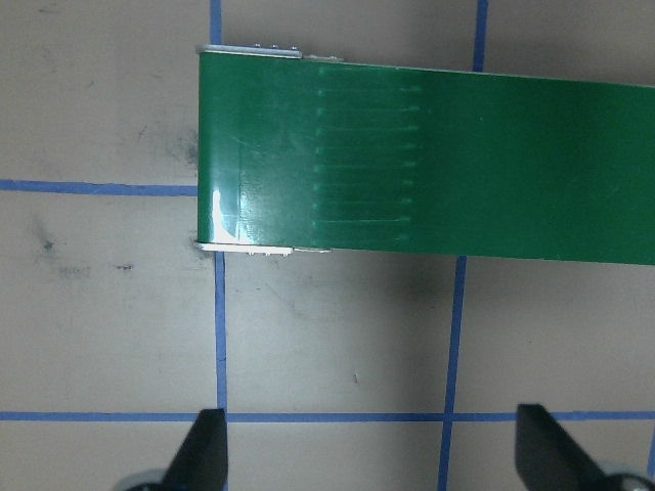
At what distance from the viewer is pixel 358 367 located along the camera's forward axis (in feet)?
1.625

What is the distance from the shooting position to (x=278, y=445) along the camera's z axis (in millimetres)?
507

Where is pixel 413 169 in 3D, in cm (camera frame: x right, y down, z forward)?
(6.6, -6.0, 39.0)

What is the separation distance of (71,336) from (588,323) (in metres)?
0.534

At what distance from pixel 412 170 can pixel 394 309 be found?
16.0 cm

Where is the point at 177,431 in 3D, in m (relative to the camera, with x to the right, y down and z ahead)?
(-0.164, 0.199, 0.498)

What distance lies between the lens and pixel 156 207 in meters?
0.454

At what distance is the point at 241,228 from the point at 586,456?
0.314m

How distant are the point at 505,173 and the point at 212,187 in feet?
0.792

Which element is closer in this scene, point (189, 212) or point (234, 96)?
point (234, 96)

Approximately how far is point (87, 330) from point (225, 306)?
0.140 metres

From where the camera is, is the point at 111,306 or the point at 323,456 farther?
the point at 323,456

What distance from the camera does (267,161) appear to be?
15.06 inches

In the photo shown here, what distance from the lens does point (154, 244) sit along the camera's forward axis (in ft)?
1.512

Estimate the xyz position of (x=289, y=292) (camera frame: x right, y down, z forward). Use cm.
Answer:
(-4.4, 5.0, 47.6)

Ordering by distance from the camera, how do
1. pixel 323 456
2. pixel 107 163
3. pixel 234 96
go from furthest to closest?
1. pixel 323 456
2. pixel 107 163
3. pixel 234 96

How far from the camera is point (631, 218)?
407mm

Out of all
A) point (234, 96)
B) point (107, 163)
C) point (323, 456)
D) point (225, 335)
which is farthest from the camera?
point (323, 456)

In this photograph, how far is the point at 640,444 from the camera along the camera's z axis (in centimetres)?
53.1

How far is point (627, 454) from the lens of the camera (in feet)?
1.748

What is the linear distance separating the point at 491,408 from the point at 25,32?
587 millimetres

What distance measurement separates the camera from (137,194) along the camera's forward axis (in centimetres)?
45.1
